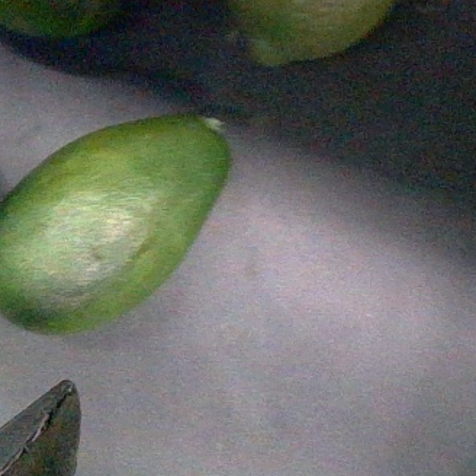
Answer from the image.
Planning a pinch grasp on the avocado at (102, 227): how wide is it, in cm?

5.0 cm

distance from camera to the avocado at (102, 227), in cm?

16.5 cm

